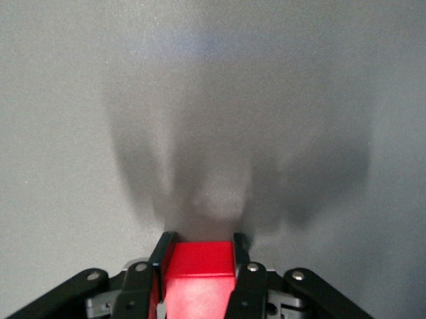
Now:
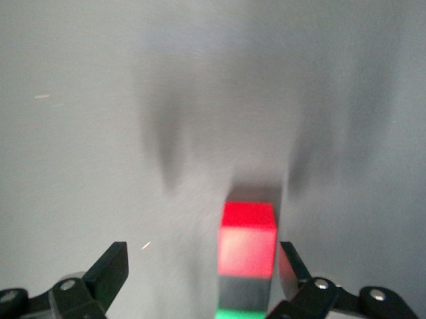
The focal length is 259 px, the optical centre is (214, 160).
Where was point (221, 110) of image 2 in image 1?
[165, 137]
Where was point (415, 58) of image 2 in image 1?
[388, 69]
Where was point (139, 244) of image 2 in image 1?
hidden
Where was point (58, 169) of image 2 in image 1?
out of view
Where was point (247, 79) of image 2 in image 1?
[193, 99]
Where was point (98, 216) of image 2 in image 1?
[26, 269]
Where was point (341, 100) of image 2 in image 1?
[307, 120]
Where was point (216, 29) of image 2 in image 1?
[151, 40]
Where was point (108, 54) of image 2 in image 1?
[20, 73]
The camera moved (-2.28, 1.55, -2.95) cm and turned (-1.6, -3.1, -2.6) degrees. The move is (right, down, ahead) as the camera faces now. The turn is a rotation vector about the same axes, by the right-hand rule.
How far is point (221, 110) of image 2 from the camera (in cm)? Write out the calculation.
Same point in image 1: (165, 137)
Lens distortion: small
With the camera's turn undone = (165, 137) rotated by (1.6, 3.1, 2.6) degrees = (181, 128)
Shift in x = 181 - 221 = -40 px
Pixels from centre = 181 - 214 = -33 px
Depth = (focal length * move right - pixels from centre * move ahead) / shift = (259 * (-2.28) - (-33) * (-2.95)) / (-40) = (-590.52 - 97.35) / (-40) = -687.87 / (-40) = 17.2 cm
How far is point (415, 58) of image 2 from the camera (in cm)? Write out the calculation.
Same point in image 1: (388, 69)
Lens distortion: small
With the camera's turn undone = (388, 69) rotated by (1.6, 3.1, 2.6) degrees = (415, 66)
Shift in y = 66 - 58 = 8 px, too small to triangulate
Depth: about 15.2 cm
